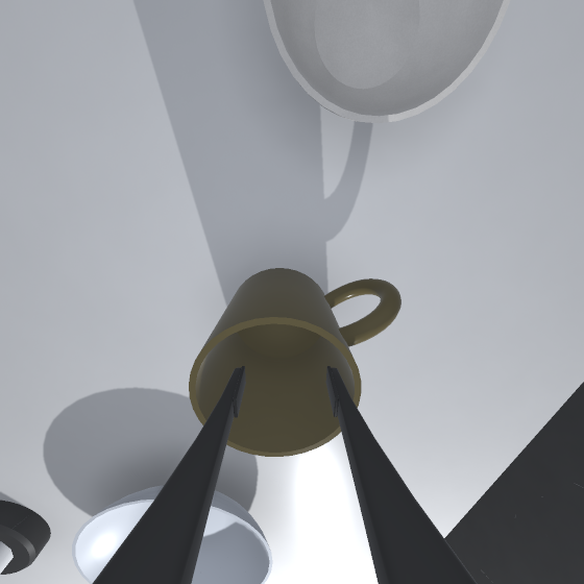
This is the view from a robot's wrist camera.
Seen from the camera, which is farther off, the bowl located at <382, 50> or the mug located at <286, 359>?
=> The mug
Is the spot at pixel <37, 399> farther from the camera than the spot at pixel <274, 400>, or is it the other way around?
=> The spot at pixel <37, 399>
What's the camera depth reading for the spot at pixel <17, 273>?
=> 6.7 inches
